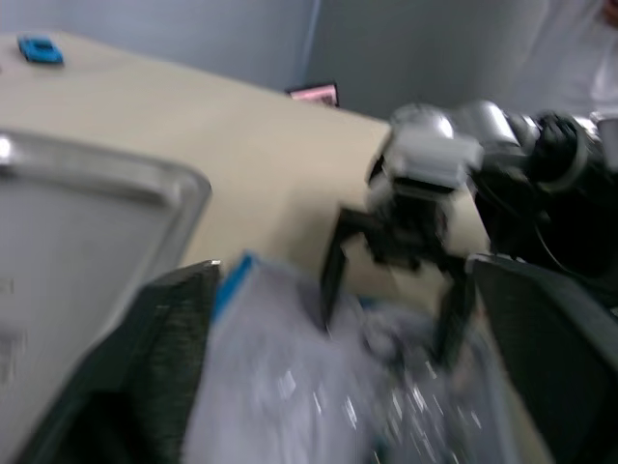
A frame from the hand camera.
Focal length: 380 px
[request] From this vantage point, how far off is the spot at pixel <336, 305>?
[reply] About 26 cm.
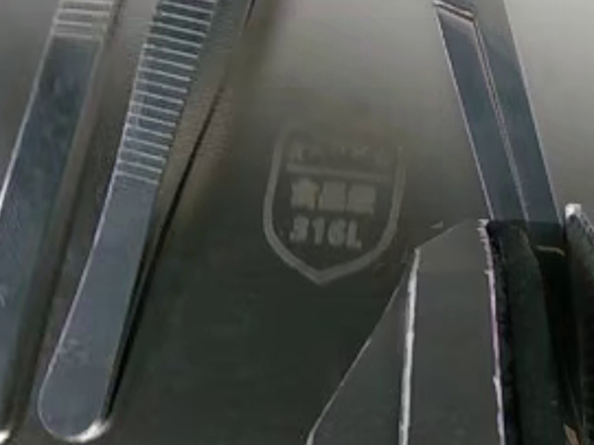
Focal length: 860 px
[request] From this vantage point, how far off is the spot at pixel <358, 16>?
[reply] About 13 cm.
